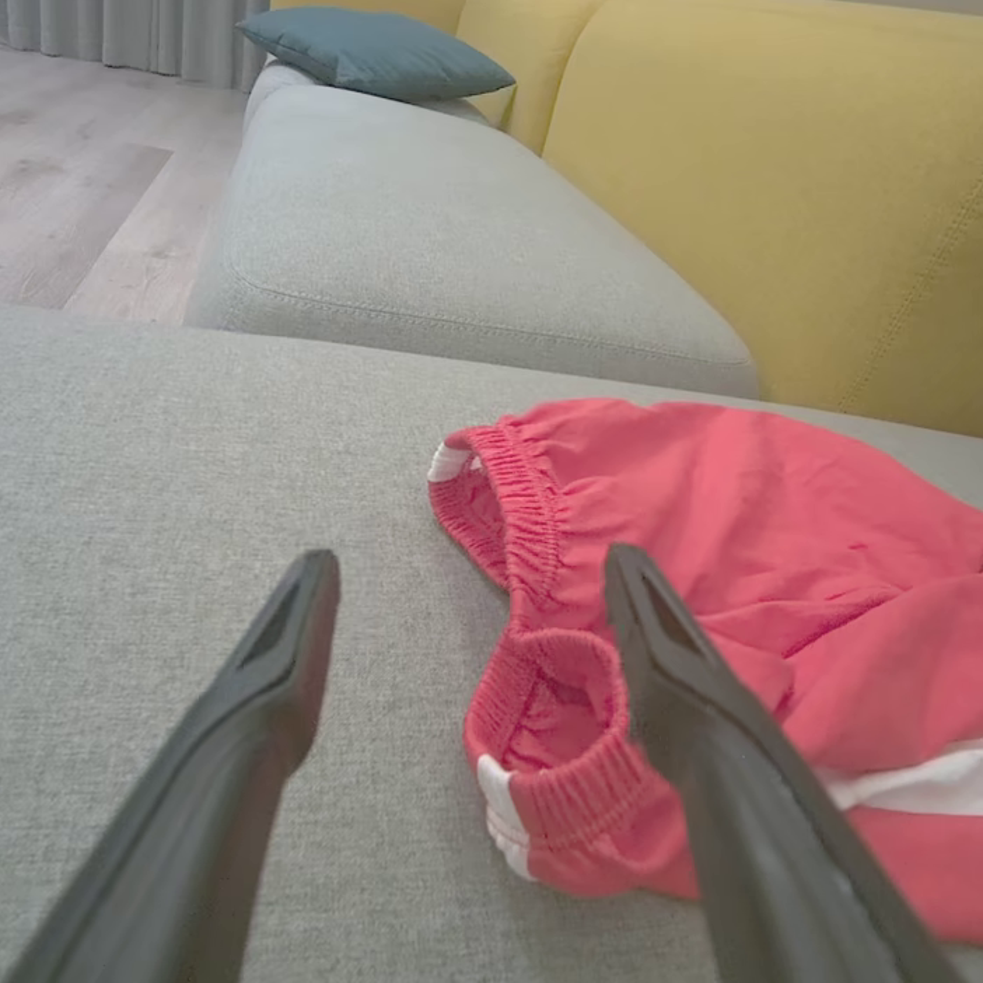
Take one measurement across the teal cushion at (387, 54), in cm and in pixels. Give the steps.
Actual span ~ 65.4 cm
Endpoints: (241, 24), (514, 81)
Apparent span = sqrt((514 - 241)**2 + (81 - 24)**2) = 279 px
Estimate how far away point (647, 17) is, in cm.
113.8
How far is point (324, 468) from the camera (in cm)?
29.0
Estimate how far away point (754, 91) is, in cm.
82.5
